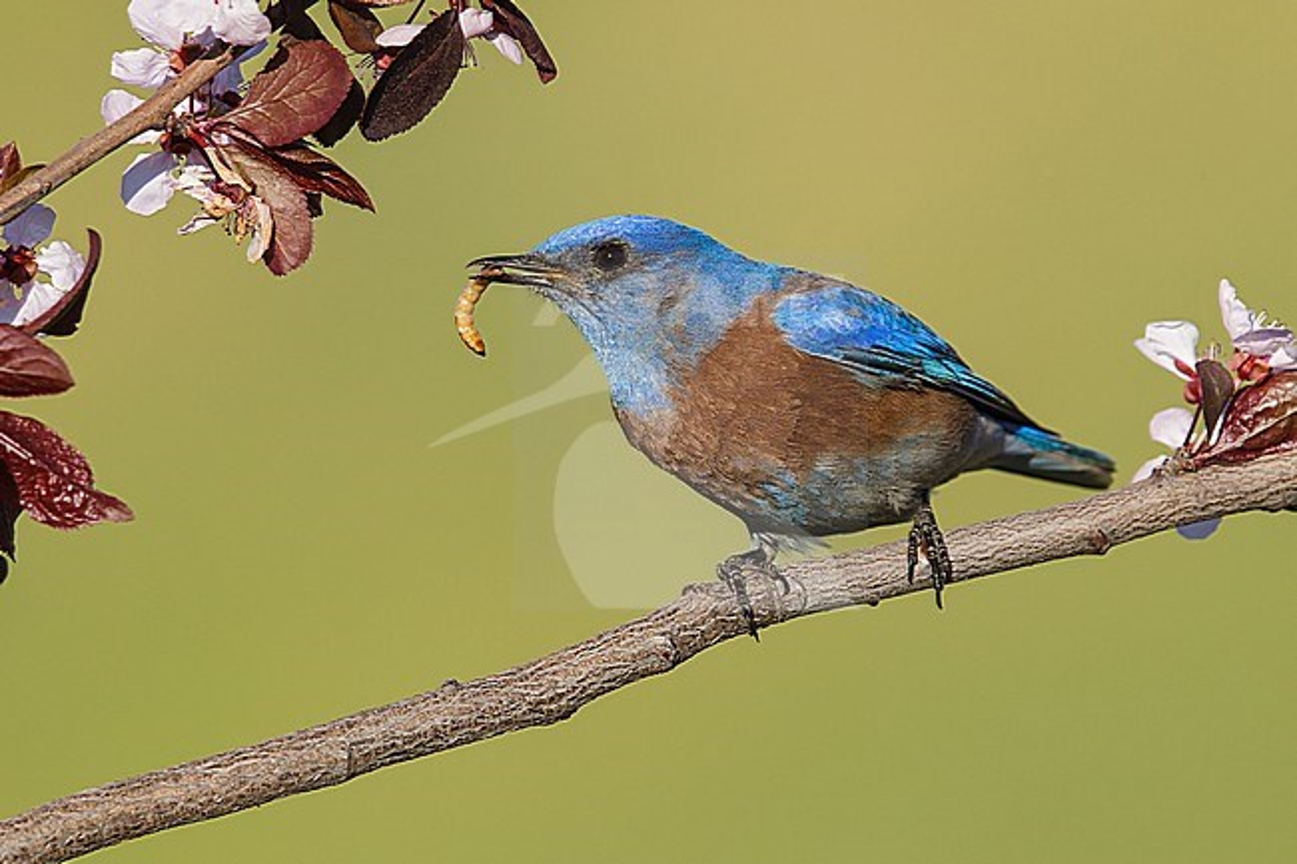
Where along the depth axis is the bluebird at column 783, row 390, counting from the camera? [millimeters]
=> 627 millimeters
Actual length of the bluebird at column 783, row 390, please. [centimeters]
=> 17.7 centimeters
